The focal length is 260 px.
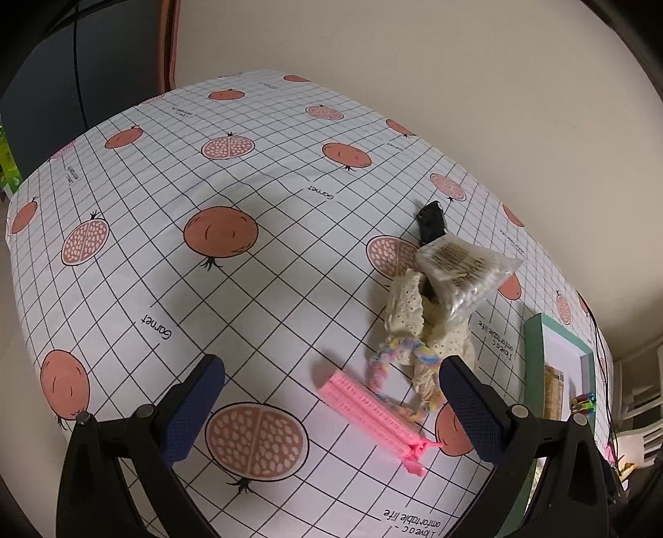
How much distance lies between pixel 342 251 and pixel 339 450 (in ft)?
0.572

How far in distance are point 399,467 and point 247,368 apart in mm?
143

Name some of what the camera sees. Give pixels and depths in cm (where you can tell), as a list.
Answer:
- pomegranate-print tablecloth [232, 290]: 19.4 cm
- pink clip [375, 416]: 15.5 cm
- dark cabinet [83, 83]

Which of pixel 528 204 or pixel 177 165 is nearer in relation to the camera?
pixel 177 165

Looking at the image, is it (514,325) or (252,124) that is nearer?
(514,325)

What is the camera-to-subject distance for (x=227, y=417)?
0.149m

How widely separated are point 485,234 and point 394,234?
0.180 m

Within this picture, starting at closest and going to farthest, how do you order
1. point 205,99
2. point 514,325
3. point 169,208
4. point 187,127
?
point 169,208 < point 514,325 < point 187,127 < point 205,99

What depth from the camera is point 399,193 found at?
0.315 m

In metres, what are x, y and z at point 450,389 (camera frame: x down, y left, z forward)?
(0.045, -0.052, 0.095)

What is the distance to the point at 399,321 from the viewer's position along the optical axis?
0.608 feet

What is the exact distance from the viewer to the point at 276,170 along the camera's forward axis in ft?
0.900

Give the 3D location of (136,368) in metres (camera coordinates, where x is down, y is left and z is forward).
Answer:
(0.062, 0.145, 0.142)

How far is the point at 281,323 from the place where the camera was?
7.60 inches

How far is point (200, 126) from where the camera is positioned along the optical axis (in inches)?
11.50

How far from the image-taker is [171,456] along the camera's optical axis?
5.3 centimetres

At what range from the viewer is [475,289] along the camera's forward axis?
176mm

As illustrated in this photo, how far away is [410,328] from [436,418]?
8.9 centimetres
